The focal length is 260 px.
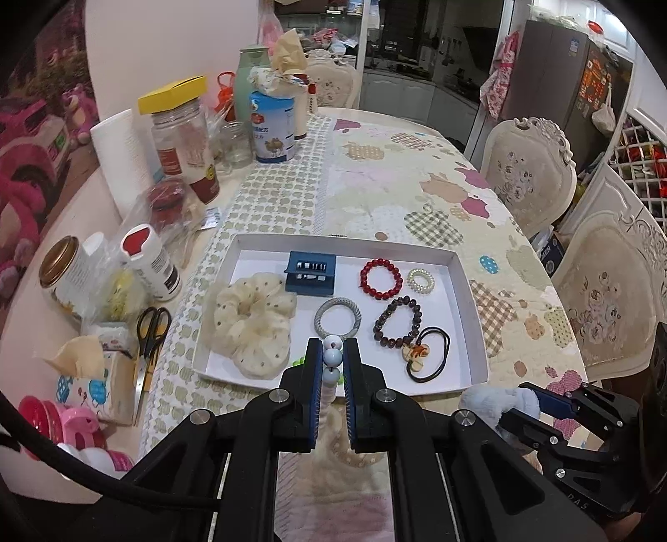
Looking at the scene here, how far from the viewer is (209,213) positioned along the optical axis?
1.417ft

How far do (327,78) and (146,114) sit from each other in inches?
50.72

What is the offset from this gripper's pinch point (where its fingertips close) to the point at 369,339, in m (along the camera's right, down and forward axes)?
(0.044, 0.037, 0.174)

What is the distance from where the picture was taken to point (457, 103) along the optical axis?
6.743 feet

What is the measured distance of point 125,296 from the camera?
0.269 metres

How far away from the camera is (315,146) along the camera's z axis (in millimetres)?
619

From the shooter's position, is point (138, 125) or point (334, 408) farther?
point (138, 125)

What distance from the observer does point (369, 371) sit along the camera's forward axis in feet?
0.320

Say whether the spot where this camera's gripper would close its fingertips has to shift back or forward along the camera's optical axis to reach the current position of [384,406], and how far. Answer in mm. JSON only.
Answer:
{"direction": "back", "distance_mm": 55}

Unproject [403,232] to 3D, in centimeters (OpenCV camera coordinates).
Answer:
(12.3, -8.4, 43.0)

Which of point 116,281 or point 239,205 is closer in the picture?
point 116,281

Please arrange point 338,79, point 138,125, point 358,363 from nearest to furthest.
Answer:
point 358,363
point 138,125
point 338,79

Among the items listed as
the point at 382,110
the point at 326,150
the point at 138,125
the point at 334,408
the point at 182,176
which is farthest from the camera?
the point at 382,110

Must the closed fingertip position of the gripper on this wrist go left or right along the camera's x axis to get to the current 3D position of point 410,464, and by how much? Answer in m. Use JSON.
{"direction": "right", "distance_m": 0.020}

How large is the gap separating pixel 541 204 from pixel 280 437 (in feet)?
3.236

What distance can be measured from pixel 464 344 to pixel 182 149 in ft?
1.774

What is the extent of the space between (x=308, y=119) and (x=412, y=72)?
314.5 cm

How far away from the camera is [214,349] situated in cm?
27.4

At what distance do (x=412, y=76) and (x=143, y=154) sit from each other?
11.630 feet

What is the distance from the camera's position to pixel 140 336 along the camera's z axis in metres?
0.276

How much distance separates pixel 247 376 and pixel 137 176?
0.372m

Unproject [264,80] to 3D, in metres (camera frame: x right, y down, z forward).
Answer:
(-0.136, -0.397, 0.382)

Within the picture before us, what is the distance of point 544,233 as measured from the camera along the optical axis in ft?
4.200

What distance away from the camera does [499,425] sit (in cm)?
13.3

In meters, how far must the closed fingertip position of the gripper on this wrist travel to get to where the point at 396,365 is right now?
0.185

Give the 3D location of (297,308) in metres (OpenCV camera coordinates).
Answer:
(-0.045, 0.036, 0.324)
